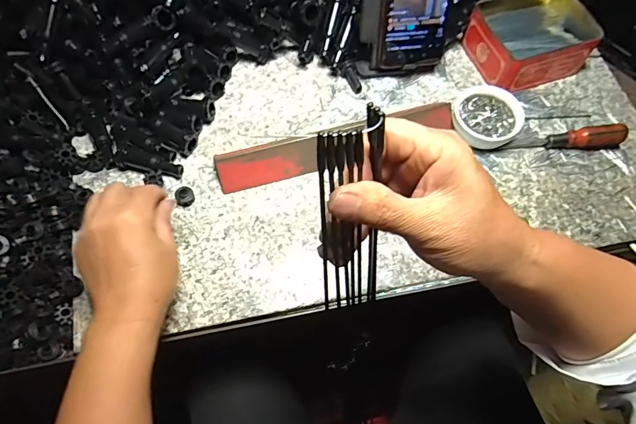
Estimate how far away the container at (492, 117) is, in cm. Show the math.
Edges: (451, 117), (525, 117)
Actual span ≈ 8.1 cm
Apparent span = 525 − 451 = 74 px
Focal length ≈ 410 px
Distance from the camera = focal length × actual span / apparent span = 410 × 8.1 / 74 = 44.9 cm
